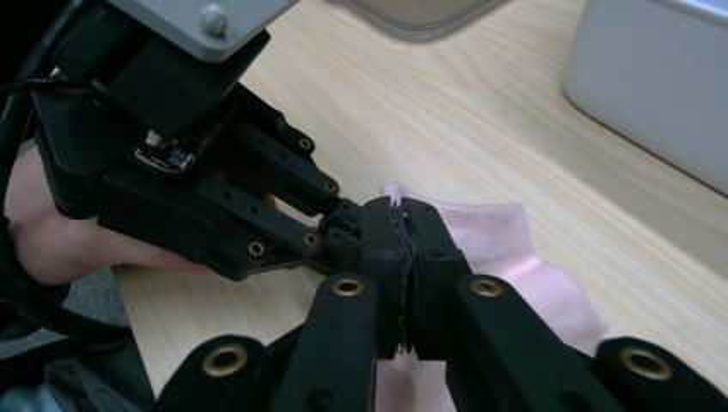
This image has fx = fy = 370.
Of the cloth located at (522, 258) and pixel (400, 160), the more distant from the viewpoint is pixel (400, 160).
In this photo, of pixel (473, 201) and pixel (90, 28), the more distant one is pixel (473, 201).
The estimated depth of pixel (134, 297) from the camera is 18.8 cm.
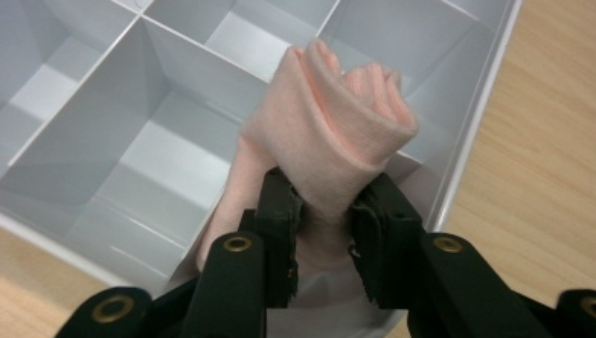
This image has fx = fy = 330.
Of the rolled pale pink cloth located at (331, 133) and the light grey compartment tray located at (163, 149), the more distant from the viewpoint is the light grey compartment tray.
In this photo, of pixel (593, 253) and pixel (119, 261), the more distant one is pixel (593, 253).
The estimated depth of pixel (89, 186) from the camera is 14.8 cm.
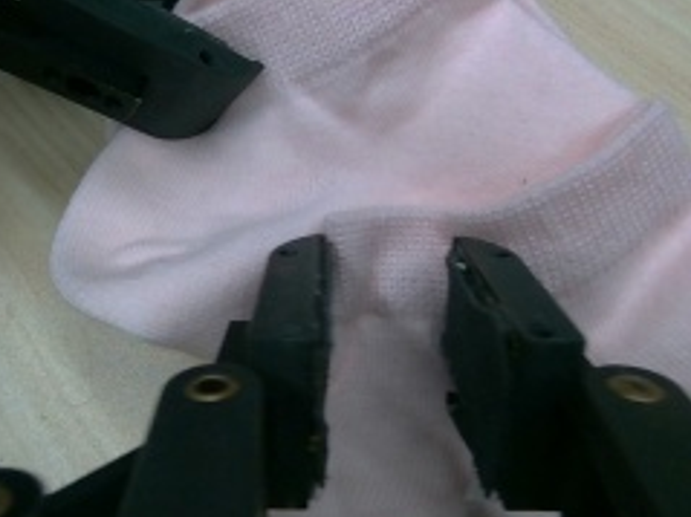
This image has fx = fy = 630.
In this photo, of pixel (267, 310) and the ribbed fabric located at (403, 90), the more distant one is the ribbed fabric located at (403, 90).
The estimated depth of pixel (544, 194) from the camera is 9.1 cm.
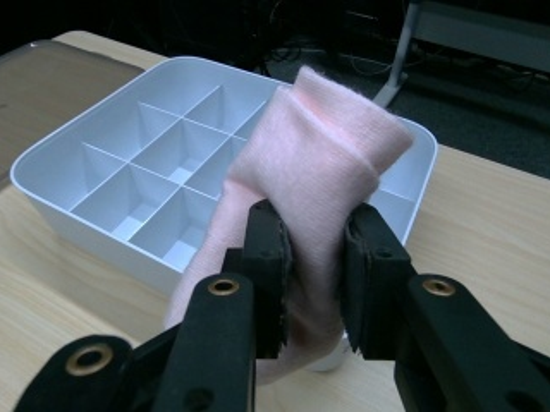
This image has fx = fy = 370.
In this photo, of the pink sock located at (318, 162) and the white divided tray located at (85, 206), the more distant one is the white divided tray.
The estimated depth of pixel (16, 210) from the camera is 37.4 cm.
